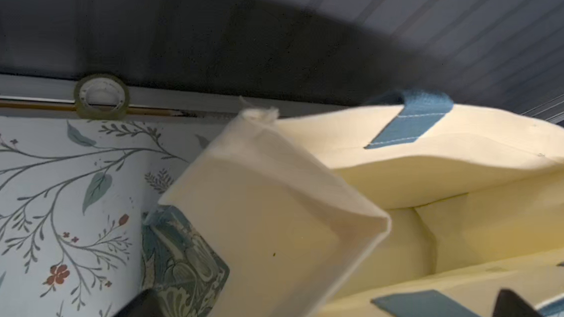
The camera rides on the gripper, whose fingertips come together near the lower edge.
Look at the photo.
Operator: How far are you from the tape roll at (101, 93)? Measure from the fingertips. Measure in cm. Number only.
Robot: 31.2
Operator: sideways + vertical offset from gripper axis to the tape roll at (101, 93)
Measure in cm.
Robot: left by 21.1, down by 3.7
